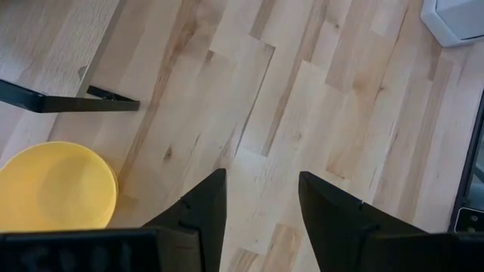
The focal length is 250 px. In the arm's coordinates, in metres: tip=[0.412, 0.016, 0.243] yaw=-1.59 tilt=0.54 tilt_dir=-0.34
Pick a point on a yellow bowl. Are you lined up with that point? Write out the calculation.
Yellow bowl: at (59, 182)
Where the gripper would land: (220, 179)
Error right in the image ≈ -0.198 m
Error up in the image ≈ -0.005 m
Image right, in the arm's axes = (cos(yaw), sin(yaw)) = (cos(-1.59), sin(-1.59)) = (-0.019, -1.000)
Image up, in the arm's axes = (-sin(yaw), cos(yaw)) = (1.000, -0.019)
Move = error right × image right + error up × image up = -0.198 × (-0.019, -1.000) + (-0.005) × (1.000, -0.019) = (-0.001, 0.198) m
Goal = tip + move = (0.412, 0.016) + (-0.001, 0.198) = (0.411, 0.214) m
Distance to move = √((-0.001)² + 0.198²) = 0.198 m
Lined up (within 0.02 m)? 0.198 ≥ 0.02, so no
